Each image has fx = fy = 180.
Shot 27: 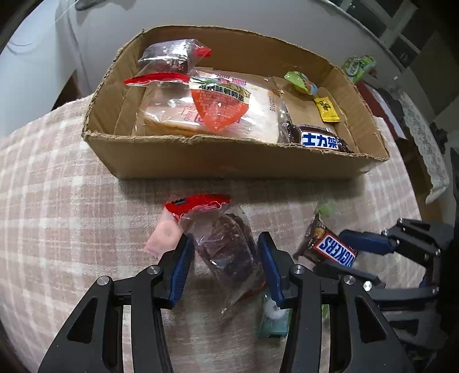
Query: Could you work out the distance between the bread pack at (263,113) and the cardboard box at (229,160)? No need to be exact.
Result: 57 millimeters.
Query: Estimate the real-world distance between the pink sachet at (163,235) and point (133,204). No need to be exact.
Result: 35 millimeters.
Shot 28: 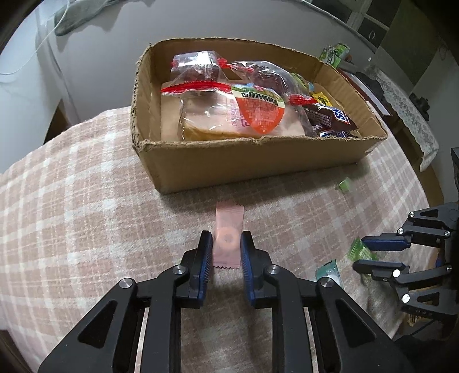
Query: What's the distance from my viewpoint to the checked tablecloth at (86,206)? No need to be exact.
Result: 116 millimeters.
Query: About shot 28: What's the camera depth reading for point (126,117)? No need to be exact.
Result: 161 millimeters.
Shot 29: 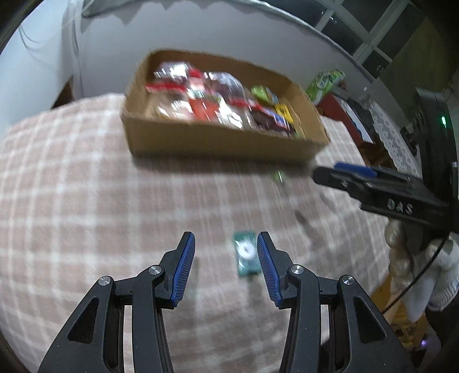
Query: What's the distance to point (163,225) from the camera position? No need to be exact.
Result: 165 millimeters.
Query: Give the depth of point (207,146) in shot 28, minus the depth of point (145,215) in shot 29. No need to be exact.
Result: -80 millimeters.
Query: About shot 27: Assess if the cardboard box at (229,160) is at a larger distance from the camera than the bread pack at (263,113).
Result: No.
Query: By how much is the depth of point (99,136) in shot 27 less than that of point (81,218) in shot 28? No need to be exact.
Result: 42 millimeters.
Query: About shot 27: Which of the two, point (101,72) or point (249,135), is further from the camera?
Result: Point (101,72).
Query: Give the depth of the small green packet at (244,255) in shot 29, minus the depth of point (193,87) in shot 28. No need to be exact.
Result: 65 millimeters.
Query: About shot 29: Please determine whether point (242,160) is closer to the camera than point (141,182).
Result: No.
